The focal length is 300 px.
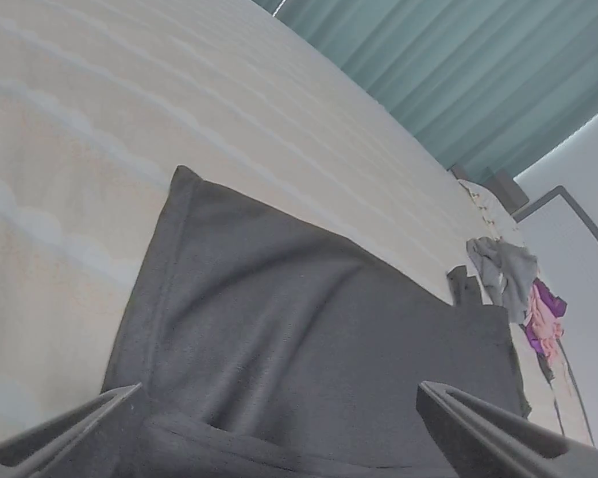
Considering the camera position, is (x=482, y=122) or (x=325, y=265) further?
(x=482, y=122)

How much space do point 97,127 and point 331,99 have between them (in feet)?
1.872

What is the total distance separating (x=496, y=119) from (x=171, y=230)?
1972 millimetres

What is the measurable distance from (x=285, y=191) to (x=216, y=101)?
130mm

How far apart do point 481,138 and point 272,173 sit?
1.835 m

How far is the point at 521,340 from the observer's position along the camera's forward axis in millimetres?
632

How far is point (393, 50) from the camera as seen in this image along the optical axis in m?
1.323

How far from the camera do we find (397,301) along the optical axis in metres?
0.285

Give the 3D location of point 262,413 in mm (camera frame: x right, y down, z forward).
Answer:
(-18, 87, 135)

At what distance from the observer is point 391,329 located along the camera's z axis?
25.3 centimetres

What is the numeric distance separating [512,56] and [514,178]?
822mm

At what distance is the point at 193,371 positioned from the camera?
12.6 cm

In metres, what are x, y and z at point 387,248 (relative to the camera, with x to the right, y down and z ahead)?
(0.108, 0.012, 0.358)

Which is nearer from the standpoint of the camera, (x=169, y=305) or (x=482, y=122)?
(x=169, y=305)

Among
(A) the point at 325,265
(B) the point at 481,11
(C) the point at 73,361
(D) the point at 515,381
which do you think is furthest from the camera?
(B) the point at 481,11

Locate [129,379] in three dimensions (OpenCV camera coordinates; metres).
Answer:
(-0.072, 0.060, 0.108)

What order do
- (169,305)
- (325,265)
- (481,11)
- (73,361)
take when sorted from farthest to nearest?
(481,11), (325,265), (169,305), (73,361)

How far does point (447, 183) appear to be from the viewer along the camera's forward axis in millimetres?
1112

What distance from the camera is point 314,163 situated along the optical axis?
0.367 m

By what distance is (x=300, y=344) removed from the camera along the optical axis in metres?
0.178

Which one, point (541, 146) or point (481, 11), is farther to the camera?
point (541, 146)

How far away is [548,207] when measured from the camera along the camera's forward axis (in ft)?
4.762

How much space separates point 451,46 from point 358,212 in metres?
1.498
